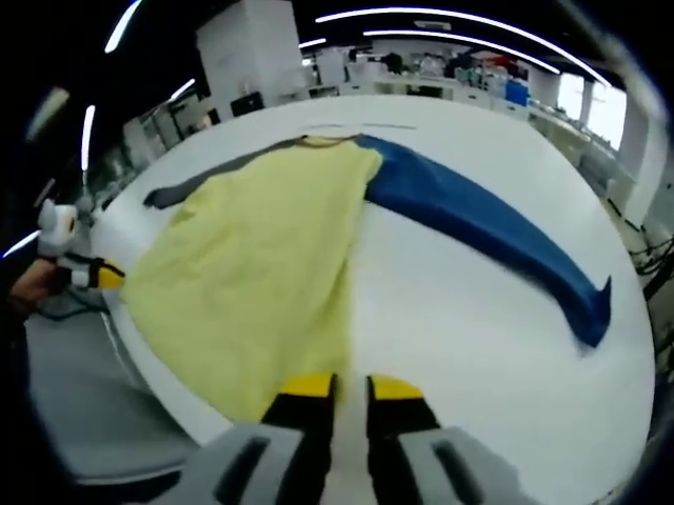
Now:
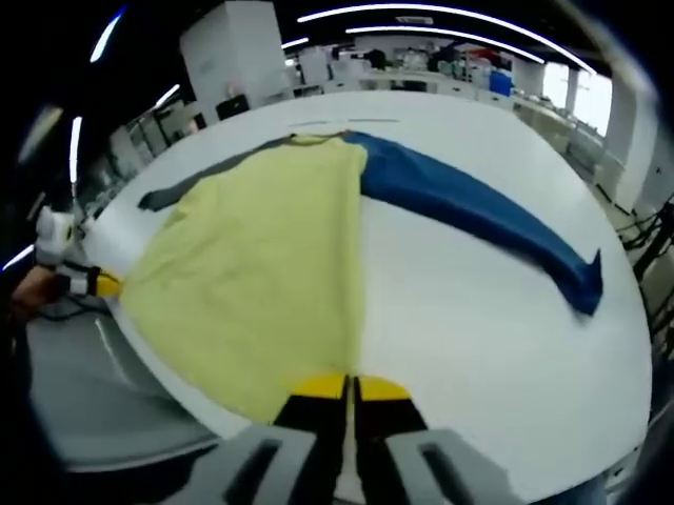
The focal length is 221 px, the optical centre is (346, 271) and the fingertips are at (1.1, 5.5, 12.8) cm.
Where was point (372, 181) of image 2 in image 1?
[380, 188]
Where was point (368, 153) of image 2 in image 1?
[382, 158]
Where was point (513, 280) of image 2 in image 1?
[517, 302]
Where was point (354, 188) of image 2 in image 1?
[360, 194]
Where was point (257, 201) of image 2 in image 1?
[265, 205]
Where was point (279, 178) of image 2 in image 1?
[289, 182]
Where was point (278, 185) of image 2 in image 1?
[287, 190]
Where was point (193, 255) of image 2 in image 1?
[196, 255]
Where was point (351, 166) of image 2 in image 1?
[359, 171]
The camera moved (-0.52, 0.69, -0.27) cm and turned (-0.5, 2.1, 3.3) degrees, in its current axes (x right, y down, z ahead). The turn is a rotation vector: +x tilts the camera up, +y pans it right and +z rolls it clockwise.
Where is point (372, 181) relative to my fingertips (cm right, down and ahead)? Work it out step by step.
Match in image 1: (380, 188)
Lens distortion: small
With the camera's turn undone = (380, 188) rotated by (0.5, -2.1, -3.3) degrees = (367, 185)
Disparity in x = 367 - 372 = -5 px, too small to triangulate
Depth by eye ≈ 23.4 cm
Right of the camera ≈ 2.9 cm
Down from the camera ≈ -10.2 cm
From the fingertips = (right, down, depth) - fingertips = (2.9, -10.2, 23.4) - (1.1, 5.5, 12.8) = (1.8, -15.7, 10.6) cm
Between the fingers? no
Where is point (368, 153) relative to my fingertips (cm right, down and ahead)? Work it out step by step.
Match in image 1: (382, 158)
Lens distortion: small
With the camera's turn undone = (382, 158) rotated by (0.5, -2.1, -3.3) degrees = (367, 154)
Disparity in x = 367 - 368 = -1 px, too small to triangulate
Depth by eye ≈ 27.8 cm
Right of the camera ≈ 3.0 cm
Down from the camera ≈ -16.8 cm
From the fingertips = (right, down, depth) - fingertips = (3.0, -16.8, 27.8) - (1.1, 5.5, 12.8) = (1.9, -22.3, 15.0) cm
Between the fingers? no
